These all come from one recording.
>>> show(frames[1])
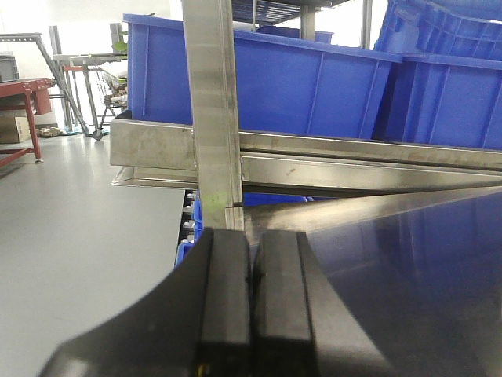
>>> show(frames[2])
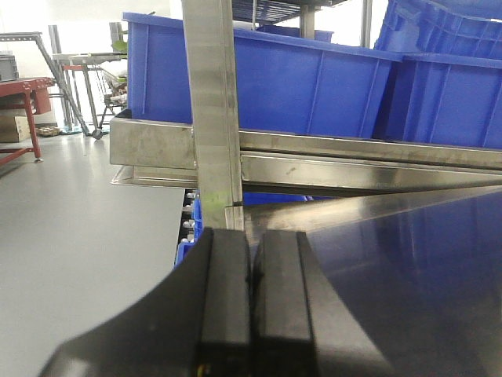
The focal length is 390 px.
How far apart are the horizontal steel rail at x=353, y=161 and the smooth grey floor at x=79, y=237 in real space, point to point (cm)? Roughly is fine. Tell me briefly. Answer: The distance is about 177 centimeters.
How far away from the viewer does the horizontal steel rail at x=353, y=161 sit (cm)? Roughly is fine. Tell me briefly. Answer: I'd estimate 61 centimeters.
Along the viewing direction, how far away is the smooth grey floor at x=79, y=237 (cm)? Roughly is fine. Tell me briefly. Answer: 202 centimeters from the camera.
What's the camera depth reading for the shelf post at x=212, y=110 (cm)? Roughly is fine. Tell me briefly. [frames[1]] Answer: Its depth is about 52 centimeters.
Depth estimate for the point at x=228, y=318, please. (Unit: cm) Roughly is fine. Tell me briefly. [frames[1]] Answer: The depth is 8 centimeters.
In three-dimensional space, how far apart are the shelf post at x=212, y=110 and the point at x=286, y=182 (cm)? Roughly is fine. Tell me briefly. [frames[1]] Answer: I'd say 17 centimeters.
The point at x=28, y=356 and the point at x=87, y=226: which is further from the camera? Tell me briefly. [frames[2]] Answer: The point at x=87, y=226, I'd say.
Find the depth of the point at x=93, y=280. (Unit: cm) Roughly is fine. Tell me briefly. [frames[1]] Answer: Depth: 164 centimeters.
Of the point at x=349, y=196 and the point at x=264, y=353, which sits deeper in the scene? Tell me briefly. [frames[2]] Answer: Looks like the point at x=349, y=196.
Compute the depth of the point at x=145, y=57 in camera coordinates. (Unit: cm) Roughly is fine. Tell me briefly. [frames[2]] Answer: 61 centimeters, roughly.
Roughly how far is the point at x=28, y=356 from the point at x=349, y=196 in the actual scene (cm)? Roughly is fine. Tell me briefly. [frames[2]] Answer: 123 centimeters
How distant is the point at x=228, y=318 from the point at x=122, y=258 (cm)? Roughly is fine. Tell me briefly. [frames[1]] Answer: I'd say 186 centimeters.
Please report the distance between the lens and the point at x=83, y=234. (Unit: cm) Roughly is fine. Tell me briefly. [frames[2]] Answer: That's 205 centimeters.
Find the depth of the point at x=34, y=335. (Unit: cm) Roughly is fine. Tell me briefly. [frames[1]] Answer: It's 133 centimeters away.
